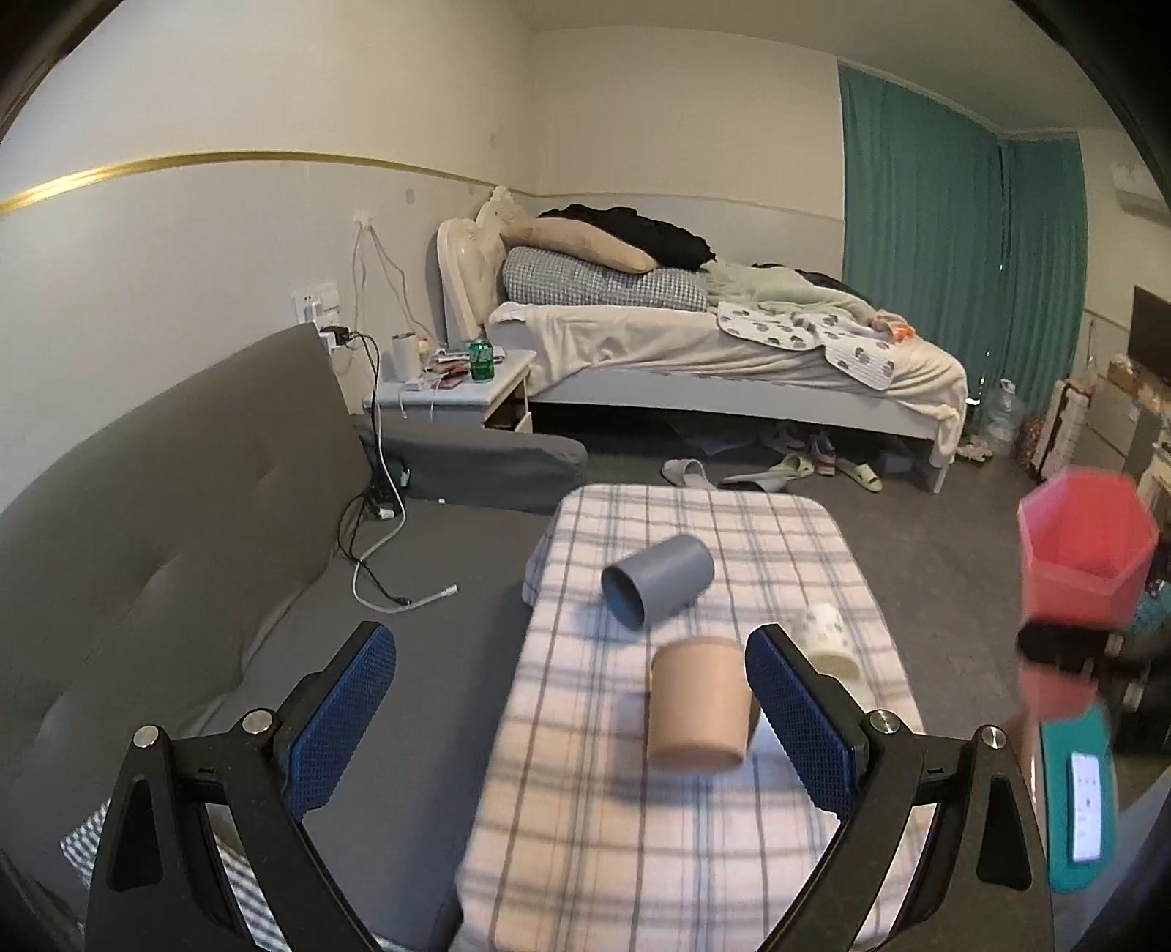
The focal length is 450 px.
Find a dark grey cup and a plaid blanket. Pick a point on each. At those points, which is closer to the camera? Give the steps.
Dark grey cup: at (660, 580), depth: about 41.5 cm
Plaid blanket: at (591, 851), depth: about 25.3 cm
Depths: 25.3 < 41.5
Closer to the camera: plaid blanket
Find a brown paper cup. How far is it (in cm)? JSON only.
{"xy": [701, 696], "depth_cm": 28.8}
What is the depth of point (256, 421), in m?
0.673
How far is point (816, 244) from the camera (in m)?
2.325
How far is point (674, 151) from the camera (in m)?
2.194
